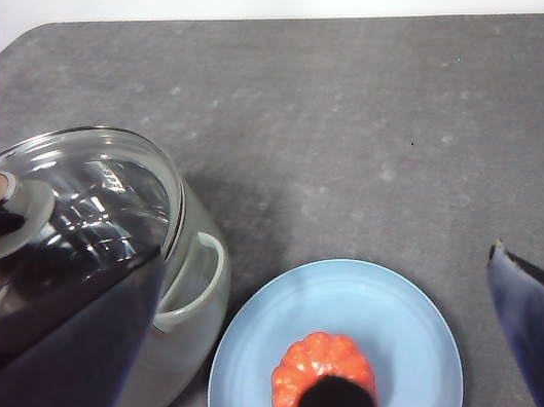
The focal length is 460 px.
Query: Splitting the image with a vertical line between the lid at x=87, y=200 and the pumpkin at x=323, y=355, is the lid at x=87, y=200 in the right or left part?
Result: left
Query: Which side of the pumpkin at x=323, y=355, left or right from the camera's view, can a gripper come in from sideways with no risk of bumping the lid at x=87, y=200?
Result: right
